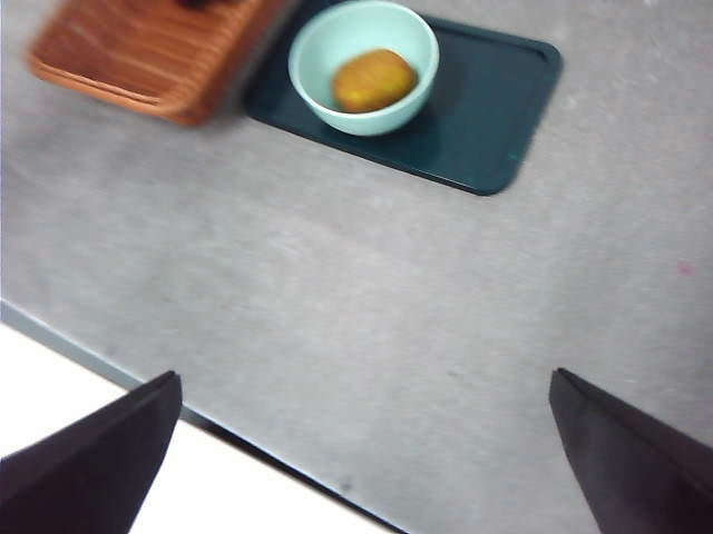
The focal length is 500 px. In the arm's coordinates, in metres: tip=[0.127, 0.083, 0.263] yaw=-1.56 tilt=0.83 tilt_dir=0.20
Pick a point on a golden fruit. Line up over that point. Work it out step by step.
Golden fruit: pixel (373, 81)
Where the gripper would land: (437, 462)
Gap right in the image ≈ -0.031 m
Gap up in the image ≈ 0.285 m
Image right, in the arm's axes = (cos(yaw), sin(yaw)) = (cos(-1.56), sin(-1.56)) = (0.011, -1.000)
Image up, in the arm's axes = (-sin(yaw), cos(yaw)) = (1.000, 0.011)
Move = gap right * image right + gap up * image up = -0.031 * (0.011, -1.000) + 0.285 * (1.000, 0.011) = (0.285, 0.034) m
Target = tip + move = (0.127, 0.083) + (0.285, 0.034) = (0.412, 0.117) m
Distance to move = sqrt(0.285^2 + 0.034^2) = 0.287 m
Lined up before moving (within 0.02 m)? 0.287 >= 0.02, so no
